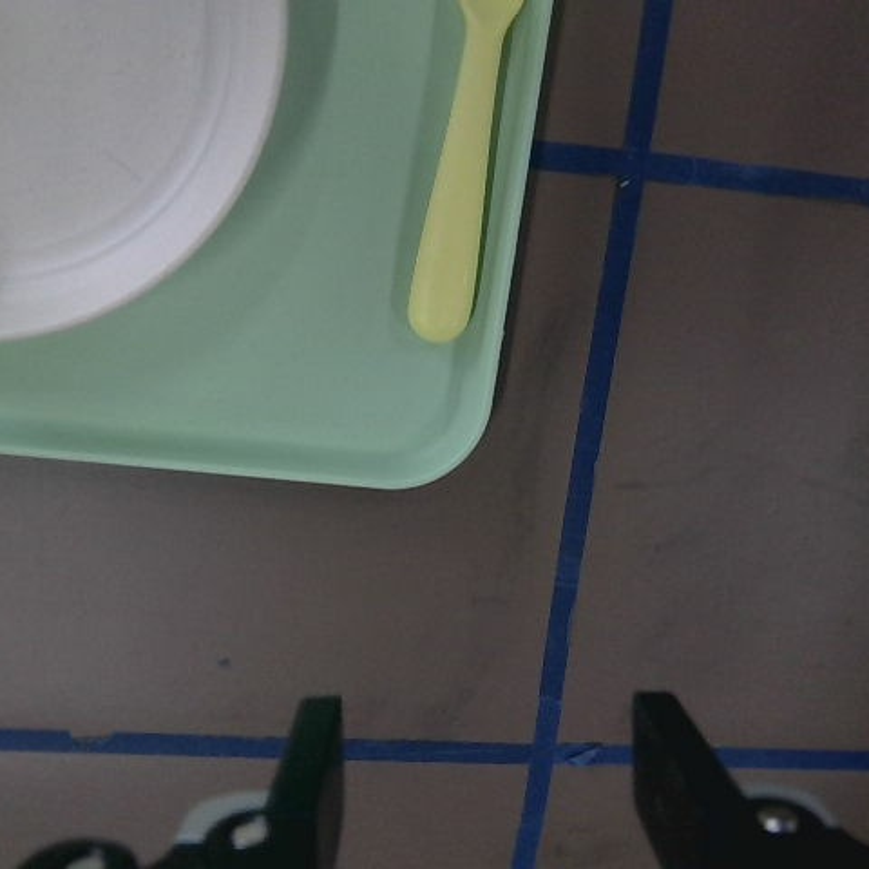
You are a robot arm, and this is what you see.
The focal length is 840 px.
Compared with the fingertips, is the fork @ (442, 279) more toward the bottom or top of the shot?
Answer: Top.
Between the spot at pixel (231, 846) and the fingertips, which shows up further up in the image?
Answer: The fingertips.
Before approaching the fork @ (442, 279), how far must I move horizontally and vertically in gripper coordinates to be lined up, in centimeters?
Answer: Left 0.7 centimeters, up 9.8 centimeters.
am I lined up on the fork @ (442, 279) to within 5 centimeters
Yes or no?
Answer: No.
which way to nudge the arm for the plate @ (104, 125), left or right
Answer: Left.
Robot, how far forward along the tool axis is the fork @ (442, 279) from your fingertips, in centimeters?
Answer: Approximately 13.8 centimeters.
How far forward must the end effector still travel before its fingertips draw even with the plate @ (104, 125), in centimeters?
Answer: Approximately 12.3 centimeters.
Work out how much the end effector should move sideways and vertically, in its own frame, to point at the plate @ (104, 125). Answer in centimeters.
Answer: Left 11.6 centimeters, up 14.6 centimeters.
